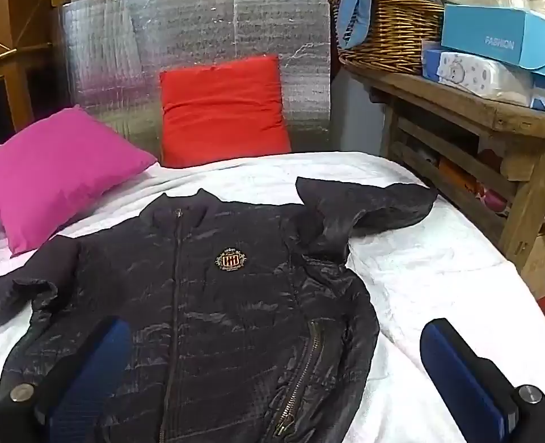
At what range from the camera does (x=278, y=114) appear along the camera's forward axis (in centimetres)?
114.8

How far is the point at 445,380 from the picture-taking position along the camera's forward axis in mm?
91

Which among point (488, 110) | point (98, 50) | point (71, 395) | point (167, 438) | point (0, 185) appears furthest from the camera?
point (98, 50)

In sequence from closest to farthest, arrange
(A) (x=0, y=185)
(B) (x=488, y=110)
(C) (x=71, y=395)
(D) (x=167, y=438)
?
(C) (x=71, y=395), (D) (x=167, y=438), (B) (x=488, y=110), (A) (x=0, y=185)

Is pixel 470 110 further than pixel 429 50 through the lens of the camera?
No

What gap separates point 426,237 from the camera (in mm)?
632

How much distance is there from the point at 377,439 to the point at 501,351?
22.6cm

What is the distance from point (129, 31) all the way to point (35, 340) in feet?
3.606

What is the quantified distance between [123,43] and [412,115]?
1134 mm

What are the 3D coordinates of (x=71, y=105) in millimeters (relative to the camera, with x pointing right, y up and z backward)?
(-794, 454, -1162)

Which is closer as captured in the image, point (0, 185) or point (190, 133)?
point (0, 185)

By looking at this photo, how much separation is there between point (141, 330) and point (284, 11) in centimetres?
113.4

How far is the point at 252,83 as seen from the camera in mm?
1143

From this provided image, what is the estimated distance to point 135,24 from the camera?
1.050 meters

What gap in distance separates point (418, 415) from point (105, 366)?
36.6cm

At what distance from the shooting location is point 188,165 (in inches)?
41.01

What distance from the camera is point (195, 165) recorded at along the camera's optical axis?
3.397 ft

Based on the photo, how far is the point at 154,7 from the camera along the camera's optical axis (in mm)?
1026

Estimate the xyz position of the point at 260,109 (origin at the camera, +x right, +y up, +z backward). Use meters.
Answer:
(-0.040, 0.374, -1.126)

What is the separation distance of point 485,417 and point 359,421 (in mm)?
320

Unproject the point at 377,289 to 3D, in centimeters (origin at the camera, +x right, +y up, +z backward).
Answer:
(16.2, -10.6, -51.8)

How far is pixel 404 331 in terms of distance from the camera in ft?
1.444

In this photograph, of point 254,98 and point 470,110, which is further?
point 254,98
